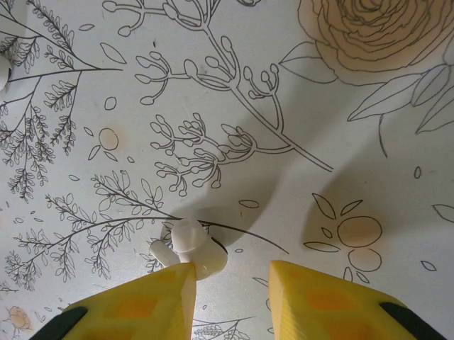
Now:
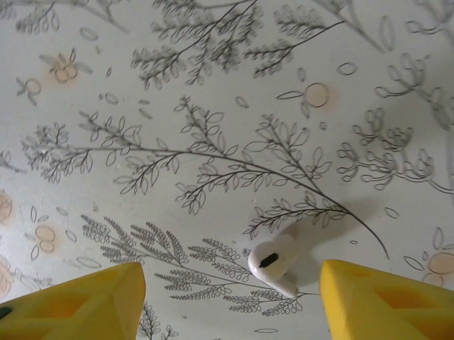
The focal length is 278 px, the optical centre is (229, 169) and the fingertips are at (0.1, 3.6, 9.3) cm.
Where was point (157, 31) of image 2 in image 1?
[7, 162]
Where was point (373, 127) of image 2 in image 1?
[165, 134]
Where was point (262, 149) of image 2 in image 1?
[110, 205]
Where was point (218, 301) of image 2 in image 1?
out of view
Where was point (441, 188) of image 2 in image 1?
[276, 149]
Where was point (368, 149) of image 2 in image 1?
[178, 156]
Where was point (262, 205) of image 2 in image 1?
[142, 250]
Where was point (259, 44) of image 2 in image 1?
[53, 130]
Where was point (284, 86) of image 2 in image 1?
[86, 147]
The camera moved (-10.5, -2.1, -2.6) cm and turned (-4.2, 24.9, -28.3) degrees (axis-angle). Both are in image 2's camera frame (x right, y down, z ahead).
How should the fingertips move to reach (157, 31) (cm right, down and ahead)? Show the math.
Match in image 1: (7, 162)
Lens distortion: small
With the camera's turn undone = (7, 162) rotated by (4.2, -24.9, 28.3) degrees = (-261, -98)
Shift in x = -261 − 157 = -418 px
Pixels from centre = -261 − 229 = -490 px
Depth = (focal length × move right − pixels from centre × move ahead) ÷ shift = (278 × (-10.5) − (-490) × (-2.6)) ÷ (-418) = (-2919 − 1274) ÷ (-418) = -4193 ÷ (-418) = 10.0 cm
Right of the camera = (x − centre x) × depth ÷ focal length = (157 − 229) × 10.0 ÷ 278 = -2.6 cm
Down from the camera = (y − centre y) × depth ÷ focal length = (31 − 169) × 10.0 ÷ 278 = -5.0 cm
From the fingertips = (right, down, depth) − fingertips = (-2.6, -5.0, 10.0) − (0.1, 3.6, 9.3) = (-2.7, -8.6, 0.7) cm
Would closing now pinch that exact spot? no
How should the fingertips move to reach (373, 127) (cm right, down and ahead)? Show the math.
Match in image 1: (165, 134)
Lens distortion: small
With the camera's turn undone = (165, 134) rotated by (4.2, -24.9, 28.3) degrees = (55, 38)
Shift in x = 55 − 373 = -318 px
Pixels from centre = 55 − 229 = -174 px
Depth = (focal length × move right − pixels from centre × move ahead) ÷ shift = (278 × (-10.5) − (-174) × (-2.6)) ÷ (-318) = (-2919 − 452.4) ÷ (-318) = -3371.4 ÷ (-318) = 10.6 cm
Right of the camera = (x − centre x) × depth ÷ focal length = (373 − 229) × 10.6 ÷ 278 = 5.5 cm
Down from the camera = (y − centre y) × depth ÷ focal length = (127 − 169) × 10.6 ÷ 278 = -1.6 cm
From the fingertips = (right, down, depth) − fingertips = (5.5, -1.6, 10.6) − (0.1, 3.6, 9.3) = (5.4, -5.2, 1.3) cm
Would closing now pinch that exact spot? no
